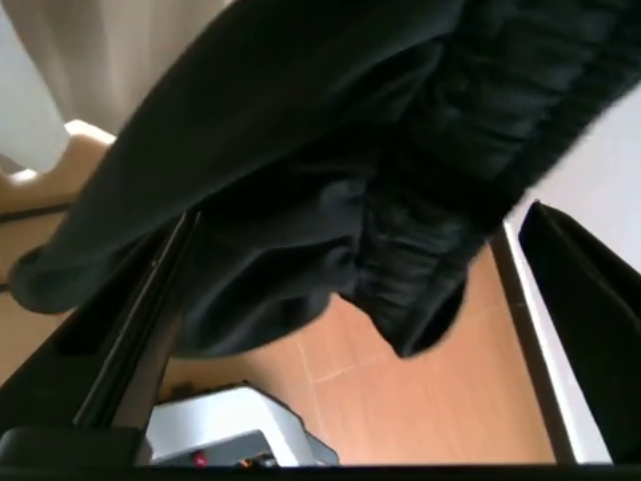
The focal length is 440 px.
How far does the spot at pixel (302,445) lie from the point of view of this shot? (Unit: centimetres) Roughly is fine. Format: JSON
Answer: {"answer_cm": 95}
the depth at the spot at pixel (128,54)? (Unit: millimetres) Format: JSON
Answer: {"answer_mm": 838}
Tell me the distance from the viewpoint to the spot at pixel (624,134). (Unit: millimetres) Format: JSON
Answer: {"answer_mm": 1151}
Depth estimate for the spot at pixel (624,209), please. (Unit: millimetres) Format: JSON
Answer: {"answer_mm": 1186}
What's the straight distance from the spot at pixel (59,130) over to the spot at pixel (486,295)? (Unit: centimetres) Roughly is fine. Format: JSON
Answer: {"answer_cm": 138}
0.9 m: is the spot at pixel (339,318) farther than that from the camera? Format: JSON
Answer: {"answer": true}
